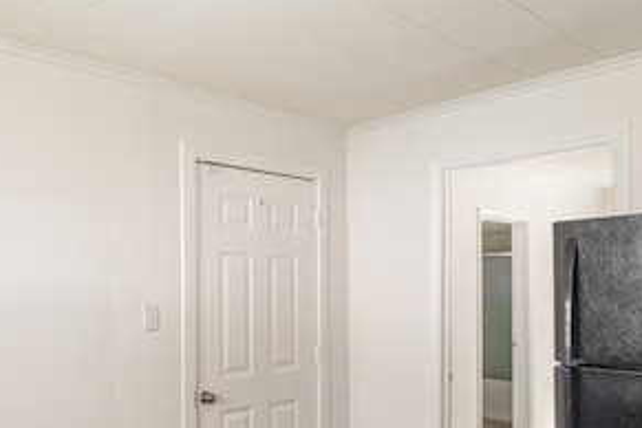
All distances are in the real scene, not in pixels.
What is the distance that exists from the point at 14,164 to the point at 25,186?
0.10 m

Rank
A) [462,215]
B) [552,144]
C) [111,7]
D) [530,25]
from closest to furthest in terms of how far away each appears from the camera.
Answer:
[111,7] → [530,25] → [552,144] → [462,215]

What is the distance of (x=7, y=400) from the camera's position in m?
2.20

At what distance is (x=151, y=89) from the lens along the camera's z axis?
2930mm

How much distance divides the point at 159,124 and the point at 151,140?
10cm

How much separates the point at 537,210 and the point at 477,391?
1.70 meters

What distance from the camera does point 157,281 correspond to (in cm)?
283

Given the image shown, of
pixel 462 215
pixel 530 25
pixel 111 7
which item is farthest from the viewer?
pixel 462 215

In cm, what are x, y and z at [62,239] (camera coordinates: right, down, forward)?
(-109, 10, 247)

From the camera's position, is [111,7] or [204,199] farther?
[204,199]

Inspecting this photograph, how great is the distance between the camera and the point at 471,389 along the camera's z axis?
5040 millimetres

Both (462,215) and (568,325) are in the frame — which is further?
(462,215)

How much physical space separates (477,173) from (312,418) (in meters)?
2.41

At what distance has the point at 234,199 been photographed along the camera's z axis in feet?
10.8

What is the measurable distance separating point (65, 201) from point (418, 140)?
6.70 ft

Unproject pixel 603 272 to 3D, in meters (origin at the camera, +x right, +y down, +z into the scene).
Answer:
(0.89, 0.21, 2.23)

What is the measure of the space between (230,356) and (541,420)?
3853mm

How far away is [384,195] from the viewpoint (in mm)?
3839

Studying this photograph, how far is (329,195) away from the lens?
12.6 feet

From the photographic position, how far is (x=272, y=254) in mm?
3447

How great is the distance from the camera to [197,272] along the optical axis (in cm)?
303

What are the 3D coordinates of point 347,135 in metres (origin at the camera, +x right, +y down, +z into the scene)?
(0.13, -0.46, 4.04)

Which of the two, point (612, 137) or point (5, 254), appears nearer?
point (5, 254)
